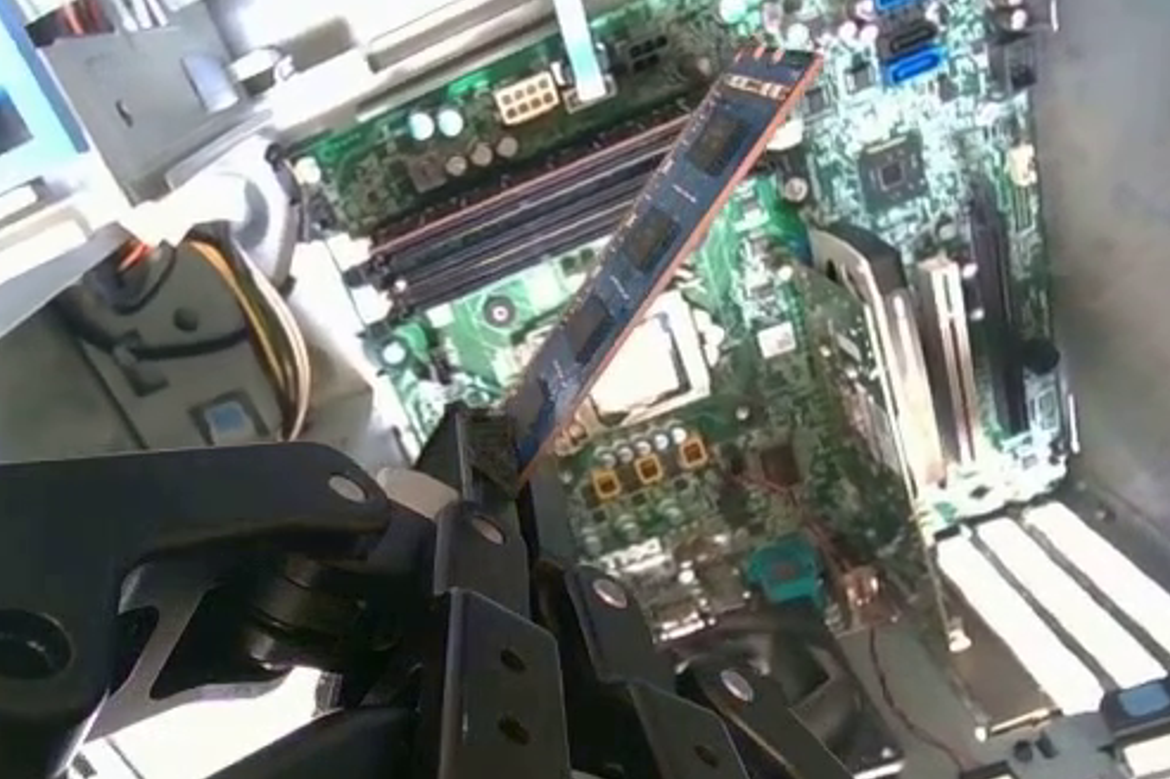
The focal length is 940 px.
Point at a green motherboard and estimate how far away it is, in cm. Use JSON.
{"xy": [838, 388], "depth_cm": 34.0}
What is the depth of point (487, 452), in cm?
14.9
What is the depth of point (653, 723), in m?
0.093
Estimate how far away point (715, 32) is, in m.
0.305
